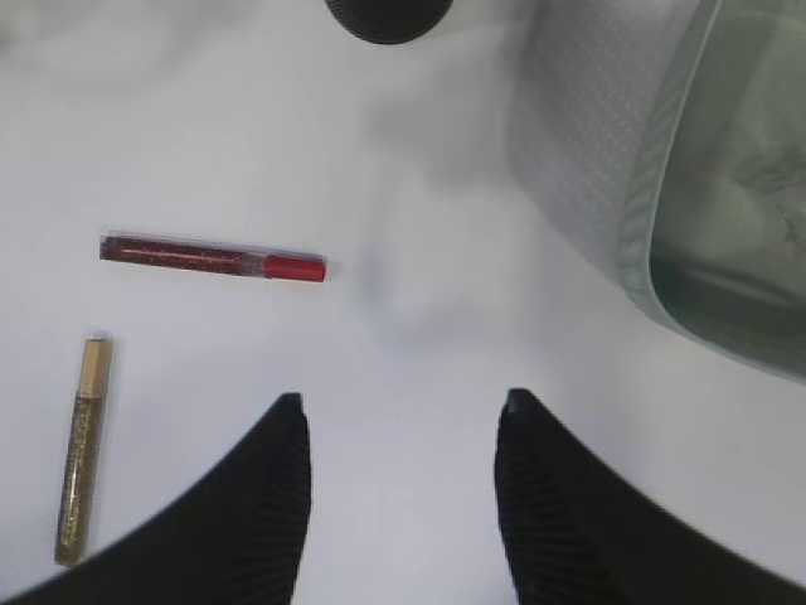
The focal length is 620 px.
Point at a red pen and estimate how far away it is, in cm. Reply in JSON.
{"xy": [194, 257], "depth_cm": 35.1}
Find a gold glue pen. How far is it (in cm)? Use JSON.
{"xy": [88, 410], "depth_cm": 35.4}
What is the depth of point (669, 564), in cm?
6.6
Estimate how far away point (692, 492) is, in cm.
34.0
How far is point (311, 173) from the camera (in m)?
0.357
